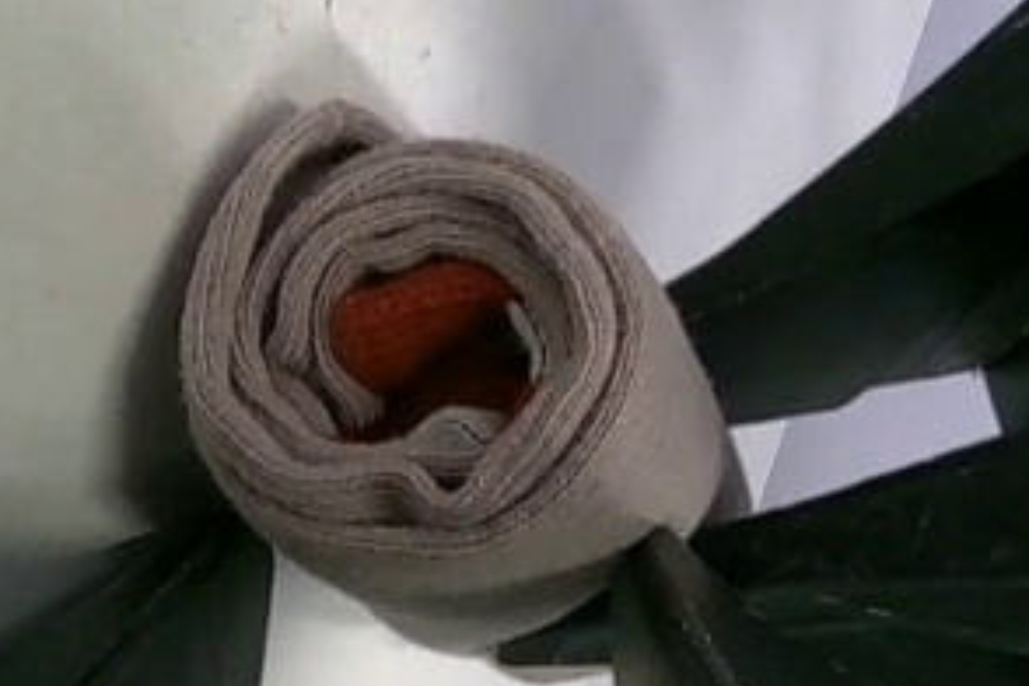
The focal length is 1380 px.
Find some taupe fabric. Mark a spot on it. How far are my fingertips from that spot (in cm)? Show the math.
Where the fingertips would meet: pixel (426, 536), depth ~ 14.9 cm
Taupe fabric: pixel (474, 530), depth ~ 11.9 cm
Forward = object depth - fingertip depth = 11.9 - 14.9 = -3.0 cm
Right of the fingertips ~ 0.5 cm
Down from the fingertips ~ -0.4 cm
Straight-line distance = sqrt(forward**2 + right**2 + down**2) = sqrt((-3.0)**2 + 0.5**2 + (-0.4)**2) = 3.1 cm
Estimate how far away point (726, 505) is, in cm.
16.1
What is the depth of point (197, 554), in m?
0.126
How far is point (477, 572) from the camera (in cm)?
12.3
